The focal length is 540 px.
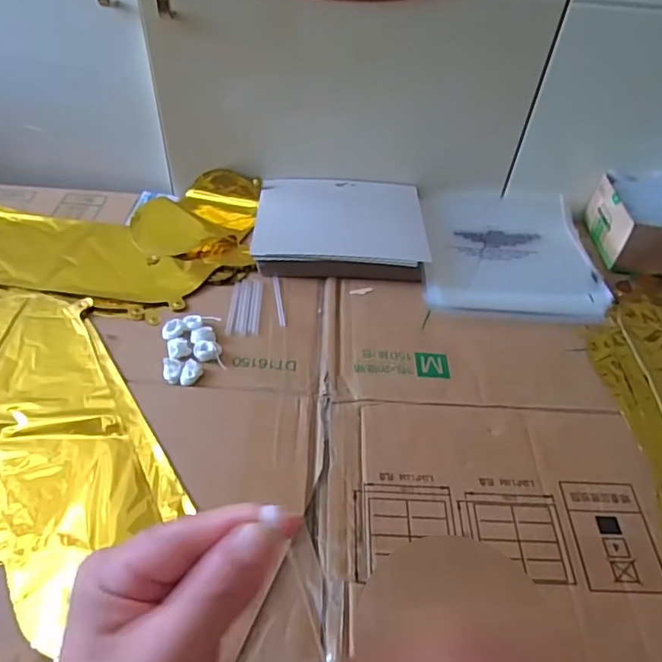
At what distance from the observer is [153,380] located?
0.52 m

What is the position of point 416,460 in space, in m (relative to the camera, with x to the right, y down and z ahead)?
(0.077, 0.116, 0.479)

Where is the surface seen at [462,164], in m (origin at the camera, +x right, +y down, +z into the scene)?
(0.189, -0.239, 0.769)

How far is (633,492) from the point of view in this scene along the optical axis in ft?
1.55

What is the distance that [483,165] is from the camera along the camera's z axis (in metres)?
0.76

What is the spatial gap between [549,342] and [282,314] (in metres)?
0.30

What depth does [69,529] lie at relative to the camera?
1.353ft

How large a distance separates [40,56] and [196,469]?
31.68 inches

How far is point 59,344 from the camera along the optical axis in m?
0.54

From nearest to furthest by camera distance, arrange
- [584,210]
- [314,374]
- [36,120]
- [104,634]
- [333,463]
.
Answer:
[104,634], [333,463], [314,374], [584,210], [36,120]

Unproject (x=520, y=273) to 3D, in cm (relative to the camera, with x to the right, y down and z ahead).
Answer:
(23.5, -7.1, 66.3)

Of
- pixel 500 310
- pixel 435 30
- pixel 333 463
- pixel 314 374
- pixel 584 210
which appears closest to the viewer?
pixel 333 463

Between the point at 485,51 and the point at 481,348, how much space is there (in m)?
0.39

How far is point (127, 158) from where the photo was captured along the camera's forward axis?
39.60 inches

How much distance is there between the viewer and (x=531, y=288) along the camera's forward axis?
2.118ft

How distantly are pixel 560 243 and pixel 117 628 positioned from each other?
0.68 m

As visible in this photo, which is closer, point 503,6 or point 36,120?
point 503,6

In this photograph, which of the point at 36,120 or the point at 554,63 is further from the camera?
the point at 36,120

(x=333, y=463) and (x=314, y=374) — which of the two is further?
(x=314, y=374)

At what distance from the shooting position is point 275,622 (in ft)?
1.26

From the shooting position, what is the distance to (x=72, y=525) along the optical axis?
1.360ft

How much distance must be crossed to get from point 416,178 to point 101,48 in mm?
582

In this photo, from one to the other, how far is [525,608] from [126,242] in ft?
1.86
